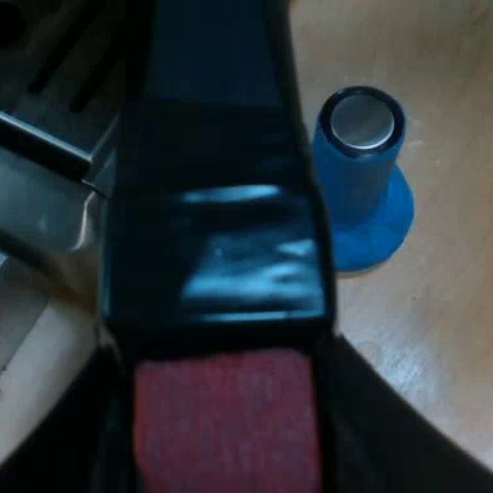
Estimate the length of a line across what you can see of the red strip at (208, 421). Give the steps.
Physical span ≈ 1.9 cm
Edges: (135, 421), (316, 421)
Span in pixels = 316 - 135 = 181 px
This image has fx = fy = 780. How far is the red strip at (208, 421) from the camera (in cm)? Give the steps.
Depth = focal length · physical span / span in pixels = 780 · 1.9 / 181 = 8.2 cm
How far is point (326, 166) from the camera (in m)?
0.236
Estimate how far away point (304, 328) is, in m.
0.084
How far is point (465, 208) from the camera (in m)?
0.286
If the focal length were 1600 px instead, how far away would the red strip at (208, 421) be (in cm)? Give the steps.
Depth = focal length · physical span / span in pixels = 1600 · 1.9 / 181 = 16.8 cm
